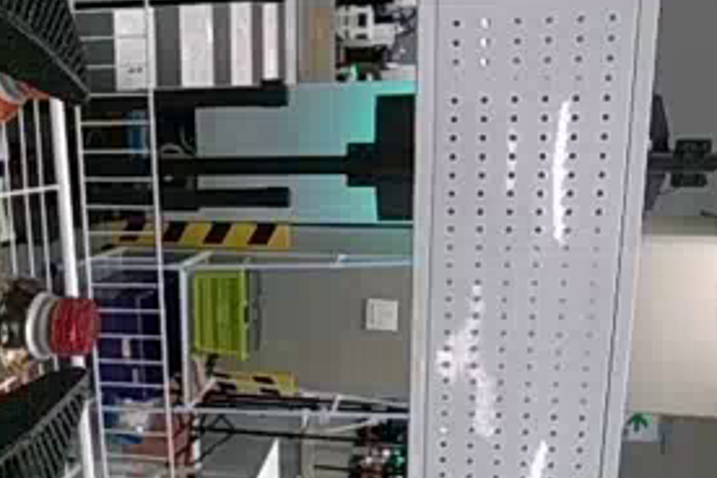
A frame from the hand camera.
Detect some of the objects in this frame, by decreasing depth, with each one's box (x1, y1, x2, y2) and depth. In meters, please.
green exit sign: [623, 413, 662, 442], 2.982 m
green plastic crate: [192, 270, 249, 361], 2.003 m

